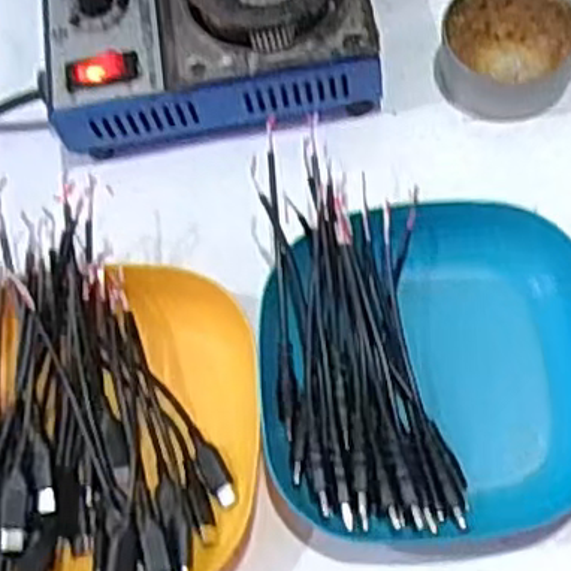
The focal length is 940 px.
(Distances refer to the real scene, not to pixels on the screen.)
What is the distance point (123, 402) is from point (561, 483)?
180mm

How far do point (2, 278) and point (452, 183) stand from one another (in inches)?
7.91

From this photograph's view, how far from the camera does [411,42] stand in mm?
471

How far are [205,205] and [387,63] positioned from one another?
0.12 m

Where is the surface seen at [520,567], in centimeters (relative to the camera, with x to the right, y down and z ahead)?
(9.2, 11.0, 35.8)

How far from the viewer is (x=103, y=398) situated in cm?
39.6

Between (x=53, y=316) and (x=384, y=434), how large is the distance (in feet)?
0.48

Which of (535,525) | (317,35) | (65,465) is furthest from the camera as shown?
(317,35)

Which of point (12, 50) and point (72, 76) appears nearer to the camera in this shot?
point (72, 76)

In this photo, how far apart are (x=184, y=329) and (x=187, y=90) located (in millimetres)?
107

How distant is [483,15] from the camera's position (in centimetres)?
45.0

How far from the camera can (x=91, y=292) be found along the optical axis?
40.4 centimetres

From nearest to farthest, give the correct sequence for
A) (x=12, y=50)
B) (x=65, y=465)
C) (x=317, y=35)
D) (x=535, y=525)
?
(x=535, y=525) < (x=65, y=465) < (x=317, y=35) < (x=12, y=50)

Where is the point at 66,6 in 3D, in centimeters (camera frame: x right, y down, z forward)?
(-10.1, -12.9, 45.8)

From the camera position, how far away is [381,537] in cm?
35.8

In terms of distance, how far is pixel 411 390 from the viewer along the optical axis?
0.38 metres

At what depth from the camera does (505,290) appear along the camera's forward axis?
0.39 metres

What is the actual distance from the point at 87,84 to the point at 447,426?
219 mm

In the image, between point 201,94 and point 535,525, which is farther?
point 201,94

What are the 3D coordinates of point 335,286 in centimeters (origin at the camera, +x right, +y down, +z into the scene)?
(2.1, 0.0, 39.0)

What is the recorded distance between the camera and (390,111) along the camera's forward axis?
0.46 meters

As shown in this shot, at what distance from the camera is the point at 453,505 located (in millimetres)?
357
